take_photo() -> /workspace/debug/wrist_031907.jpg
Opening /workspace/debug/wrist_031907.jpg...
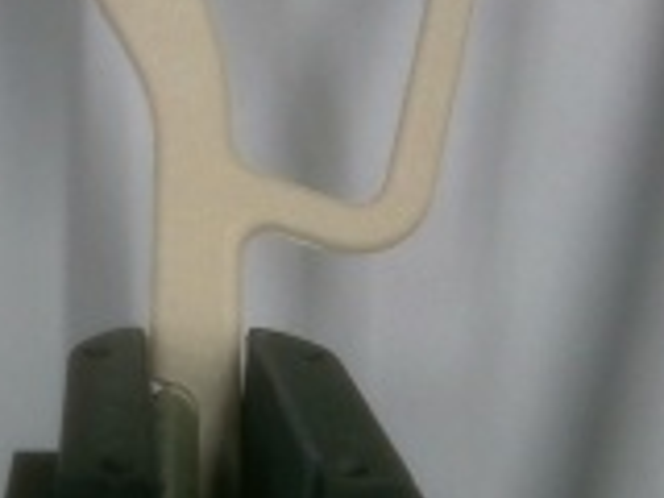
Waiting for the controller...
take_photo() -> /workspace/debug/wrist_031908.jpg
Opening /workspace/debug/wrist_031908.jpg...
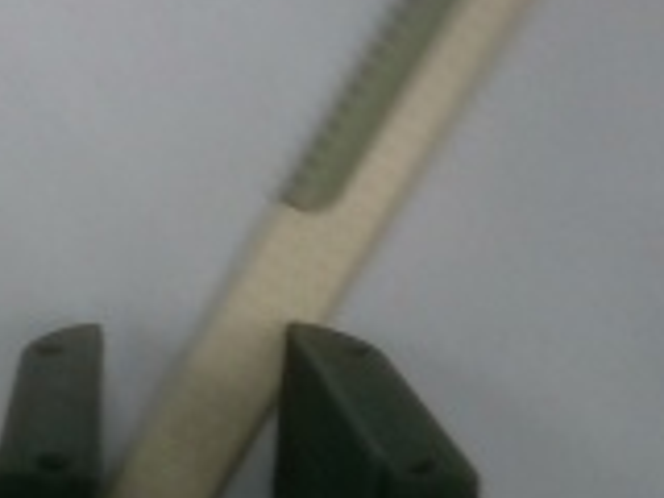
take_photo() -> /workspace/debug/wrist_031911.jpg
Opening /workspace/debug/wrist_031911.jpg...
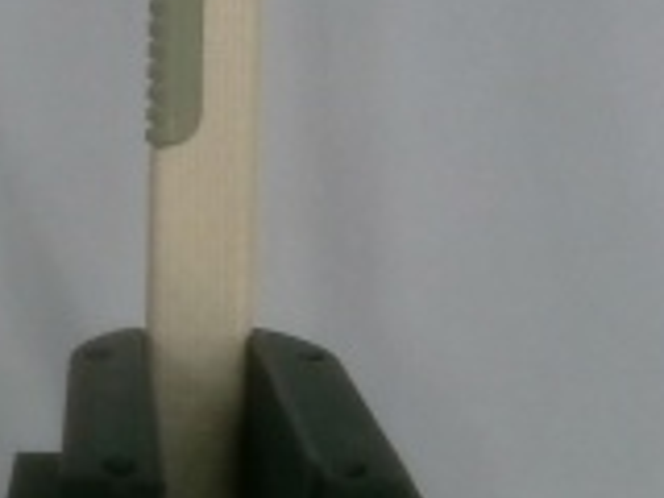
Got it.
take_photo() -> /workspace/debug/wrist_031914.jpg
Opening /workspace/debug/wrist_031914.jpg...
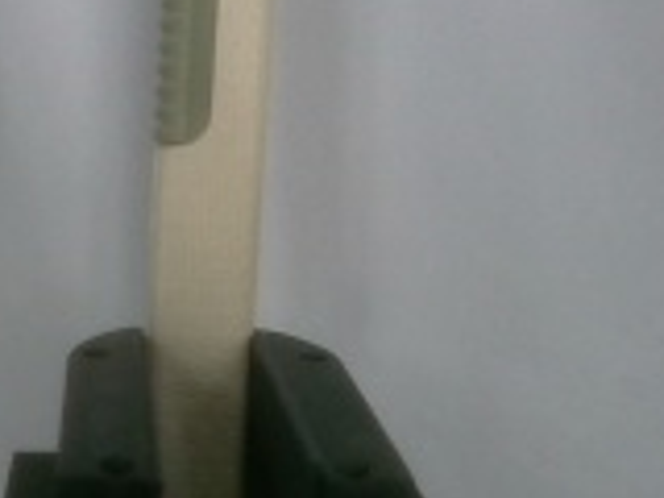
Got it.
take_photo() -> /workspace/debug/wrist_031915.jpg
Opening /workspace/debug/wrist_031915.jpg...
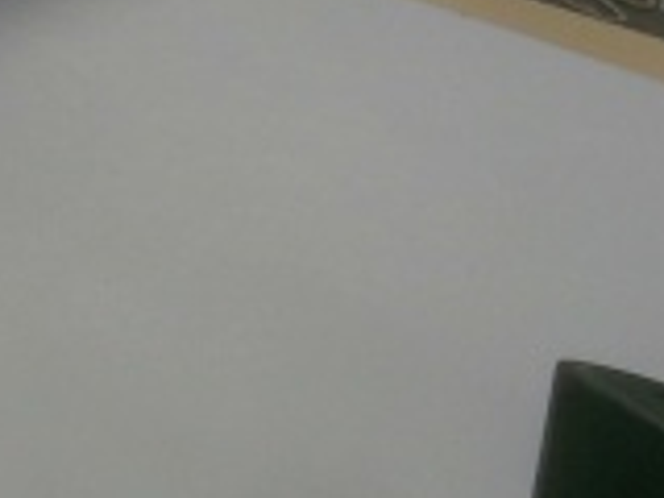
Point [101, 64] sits 41.3 cm from the camera.
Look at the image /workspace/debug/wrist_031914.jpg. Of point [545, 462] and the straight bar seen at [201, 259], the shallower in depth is the straight bar seen at [201, 259].
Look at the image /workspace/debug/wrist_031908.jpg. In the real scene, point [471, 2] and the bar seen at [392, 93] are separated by 1.4 cm, point to point.
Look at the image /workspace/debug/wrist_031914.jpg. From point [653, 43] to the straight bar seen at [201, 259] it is 7.6 cm.
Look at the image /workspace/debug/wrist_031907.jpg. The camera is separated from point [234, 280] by 11.1 cm.
